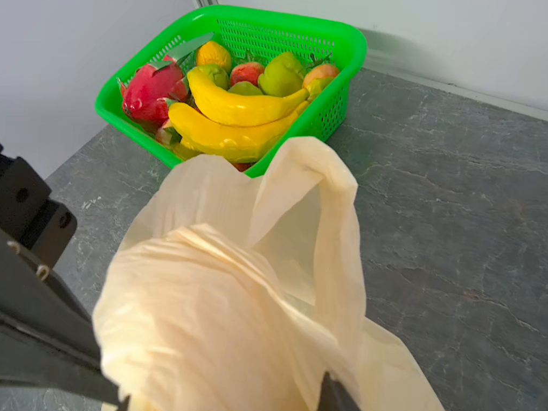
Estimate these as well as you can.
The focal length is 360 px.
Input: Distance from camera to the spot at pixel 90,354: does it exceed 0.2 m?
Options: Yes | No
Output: No
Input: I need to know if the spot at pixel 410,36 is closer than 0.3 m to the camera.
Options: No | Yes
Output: No
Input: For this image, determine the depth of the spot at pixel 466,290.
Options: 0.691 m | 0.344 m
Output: 0.344 m
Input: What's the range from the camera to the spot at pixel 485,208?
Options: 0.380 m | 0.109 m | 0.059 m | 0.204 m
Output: 0.380 m
